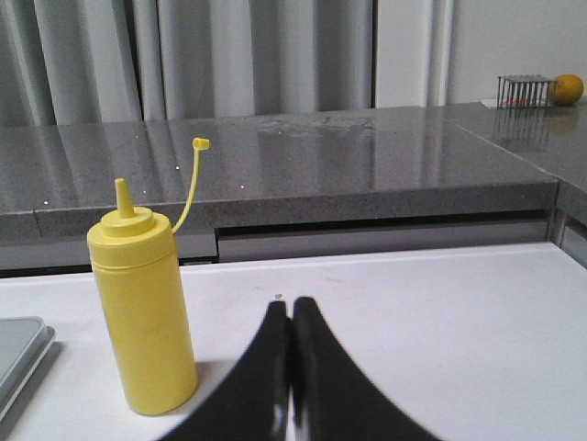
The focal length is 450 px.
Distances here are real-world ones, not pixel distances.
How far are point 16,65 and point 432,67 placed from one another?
102.7 cm

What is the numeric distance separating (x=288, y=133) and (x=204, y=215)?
392mm

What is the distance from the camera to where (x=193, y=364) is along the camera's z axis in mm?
403

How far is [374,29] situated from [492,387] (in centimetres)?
93.6

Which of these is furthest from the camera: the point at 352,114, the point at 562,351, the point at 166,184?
the point at 352,114

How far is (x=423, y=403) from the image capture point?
0.380 m

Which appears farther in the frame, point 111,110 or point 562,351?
point 111,110

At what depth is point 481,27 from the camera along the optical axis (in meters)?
1.097

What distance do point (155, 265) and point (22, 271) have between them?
402mm

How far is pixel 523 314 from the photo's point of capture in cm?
48.4

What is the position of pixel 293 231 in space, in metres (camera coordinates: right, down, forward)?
(0.005, 0.031, 0.641)

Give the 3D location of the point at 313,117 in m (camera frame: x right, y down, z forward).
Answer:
(0.055, -0.224, 1.092)

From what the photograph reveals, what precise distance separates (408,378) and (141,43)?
1002 mm

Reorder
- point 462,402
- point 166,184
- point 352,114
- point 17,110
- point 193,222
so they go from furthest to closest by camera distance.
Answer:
point 17,110, point 352,114, point 166,184, point 193,222, point 462,402

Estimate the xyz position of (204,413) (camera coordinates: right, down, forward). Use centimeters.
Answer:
(-1.3, 3.0, 6.8)

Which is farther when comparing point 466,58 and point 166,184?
point 466,58

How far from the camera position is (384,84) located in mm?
1149

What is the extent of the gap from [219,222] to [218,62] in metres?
0.712

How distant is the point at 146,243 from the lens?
12.96 inches

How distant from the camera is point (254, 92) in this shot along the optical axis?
1158 mm

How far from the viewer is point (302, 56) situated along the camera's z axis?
45.27 inches

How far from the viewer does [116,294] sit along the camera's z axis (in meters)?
0.334

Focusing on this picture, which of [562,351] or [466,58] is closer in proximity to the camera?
[562,351]
